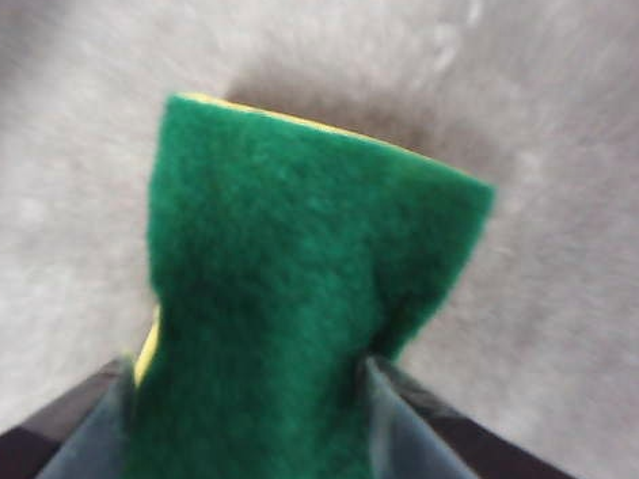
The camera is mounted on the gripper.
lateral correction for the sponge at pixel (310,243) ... Right.
